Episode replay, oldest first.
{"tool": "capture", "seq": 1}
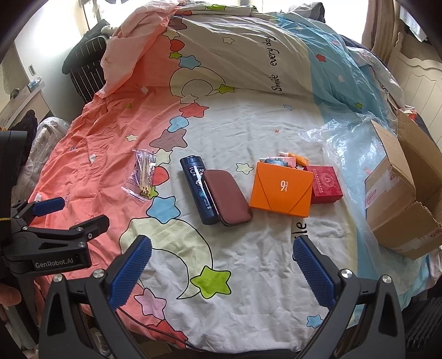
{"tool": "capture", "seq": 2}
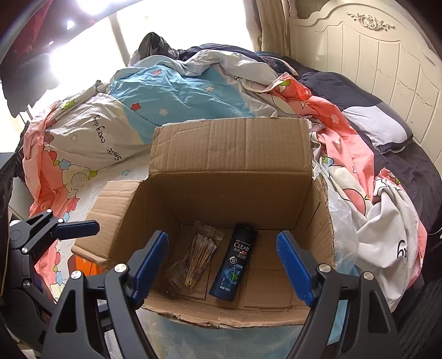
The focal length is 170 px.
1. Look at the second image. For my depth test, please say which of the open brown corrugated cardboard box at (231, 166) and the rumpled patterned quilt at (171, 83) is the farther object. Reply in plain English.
Looking at the open brown corrugated cardboard box at (231, 166) and the rumpled patterned quilt at (171, 83), the one further back is the rumpled patterned quilt.
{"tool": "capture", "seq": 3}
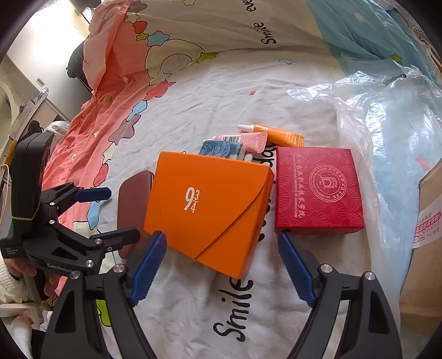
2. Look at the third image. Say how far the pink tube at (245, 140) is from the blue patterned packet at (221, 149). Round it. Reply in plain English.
The 3D distance between the pink tube at (245, 140) and the blue patterned packet at (221, 149) comes to 3 centimeters.
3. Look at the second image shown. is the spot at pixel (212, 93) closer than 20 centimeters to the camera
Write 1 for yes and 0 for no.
0
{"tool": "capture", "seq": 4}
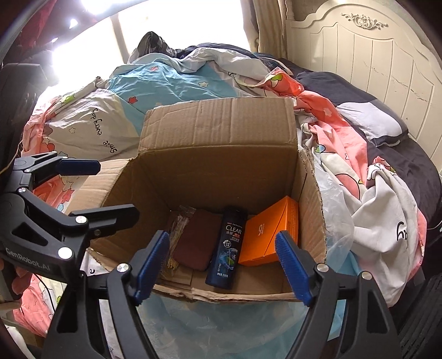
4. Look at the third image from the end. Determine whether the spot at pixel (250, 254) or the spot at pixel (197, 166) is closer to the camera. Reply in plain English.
Of the spot at pixel (197, 166) and the spot at pixel (250, 254), the one nearer the lens is the spot at pixel (197, 166).
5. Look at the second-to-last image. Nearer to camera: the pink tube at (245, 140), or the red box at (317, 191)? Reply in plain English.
Between the pink tube at (245, 140) and the red box at (317, 191), the lens is nearest to the red box.
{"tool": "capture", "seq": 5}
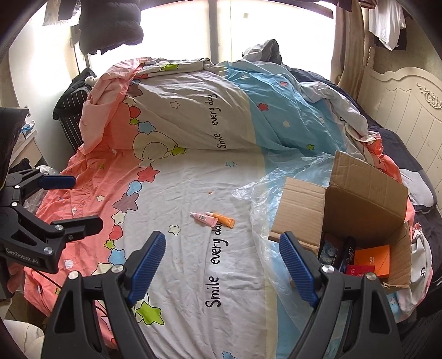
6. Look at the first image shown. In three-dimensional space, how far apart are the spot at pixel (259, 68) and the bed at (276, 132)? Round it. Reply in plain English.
In the real scene, the spot at pixel (259, 68) and the bed at (276, 132) are separated by 22 centimeters, point to point.
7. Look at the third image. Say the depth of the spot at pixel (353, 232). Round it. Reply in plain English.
In camera coordinates, the spot at pixel (353, 232) has a depth of 10 centimeters.
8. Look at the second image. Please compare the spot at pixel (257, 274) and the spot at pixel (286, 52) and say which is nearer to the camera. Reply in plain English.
Comparing how far the spot at pixel (257, 274) and the spot at pixel (286, 52) are from the camera, the nearer is the spot at pixel (257, 274).
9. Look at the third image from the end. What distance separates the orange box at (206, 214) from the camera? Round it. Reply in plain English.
Looking through the camera, the orange box at (206, 214) is about 11 centimeters away.
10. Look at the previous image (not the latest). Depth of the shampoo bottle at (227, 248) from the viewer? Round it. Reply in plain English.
The shampoo bottle at (227, 248) is at a depth of 25 centimeters.
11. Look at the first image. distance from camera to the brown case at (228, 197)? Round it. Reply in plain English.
The distance from the camera to the brown case at (228, 197) comes out to 27 centimeters.
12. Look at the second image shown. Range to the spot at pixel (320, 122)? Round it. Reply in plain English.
The image puts the spot at pixel (320, 122) at a depth of 44 centimeters.
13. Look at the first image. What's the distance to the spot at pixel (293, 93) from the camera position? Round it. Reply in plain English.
The spot at pixel (293, 93) appears at a camera distance of 45 centimeters.
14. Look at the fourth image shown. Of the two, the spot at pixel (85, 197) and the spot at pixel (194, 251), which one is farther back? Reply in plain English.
As for the spot at pixel (85, 197) and the spot at pixel (194, 251), the farther away is the spot at pixel (194, 251).
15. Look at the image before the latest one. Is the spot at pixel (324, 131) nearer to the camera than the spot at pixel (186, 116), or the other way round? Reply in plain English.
Comparing the spot at pixel (186, 116) with the spot at pixel (324, 131), the nearer to the camera is the spot at pixel (186, 116).
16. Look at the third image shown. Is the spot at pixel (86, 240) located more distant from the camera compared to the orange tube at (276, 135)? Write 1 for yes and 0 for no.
0
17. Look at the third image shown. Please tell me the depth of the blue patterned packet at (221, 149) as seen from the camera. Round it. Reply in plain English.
The image puts the blue patterned packet at (221, 149) at a depth of 16 centimeters.
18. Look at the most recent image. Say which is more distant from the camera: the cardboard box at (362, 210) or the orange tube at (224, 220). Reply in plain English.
Between the cardboard box at (362, 210) and the orange tube at (224, 220), the object deeper in the scene is the orange tube.
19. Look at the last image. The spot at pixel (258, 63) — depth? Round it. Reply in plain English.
The estimated depth of the spot at pixel (258, 63) from the camera is 53 centimeters.
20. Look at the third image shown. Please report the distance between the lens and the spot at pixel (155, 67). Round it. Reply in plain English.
Looking through the camera, the spot at pixel (155, 67) is about 37 centimeters away.
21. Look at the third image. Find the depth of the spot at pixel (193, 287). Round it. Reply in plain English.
The estimated depth of the spot at pixel (193, 287) from the camera is 13 centimeters.
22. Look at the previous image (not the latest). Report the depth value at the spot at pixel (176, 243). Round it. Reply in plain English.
The spot at pixel (176, 243) is at a depth of 28 centimeters.
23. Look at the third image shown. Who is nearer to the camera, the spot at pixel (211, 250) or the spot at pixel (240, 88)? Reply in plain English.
Of the spot at pixel (211, 250) and the spot at pixel (240, 88), the lower depth value goes to the spot at pixel (211, 250).
